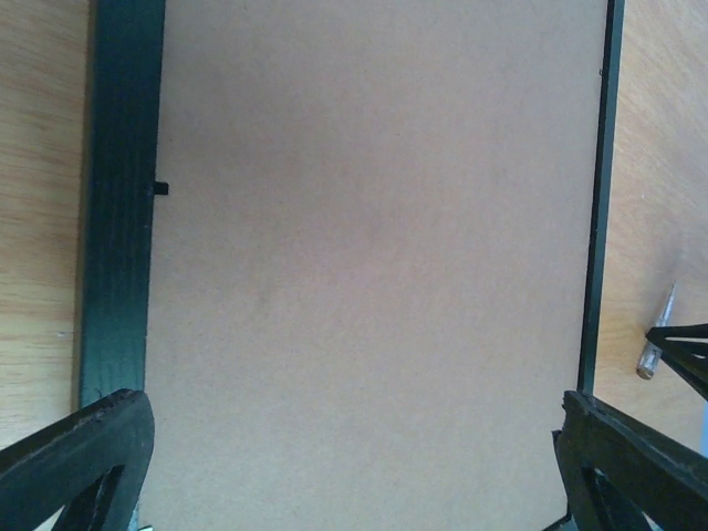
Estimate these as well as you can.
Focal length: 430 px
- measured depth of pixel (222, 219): 17.6 cm.
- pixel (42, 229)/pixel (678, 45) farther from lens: Pixel (678, 45).
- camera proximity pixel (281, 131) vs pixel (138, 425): Pixel (138, 425).
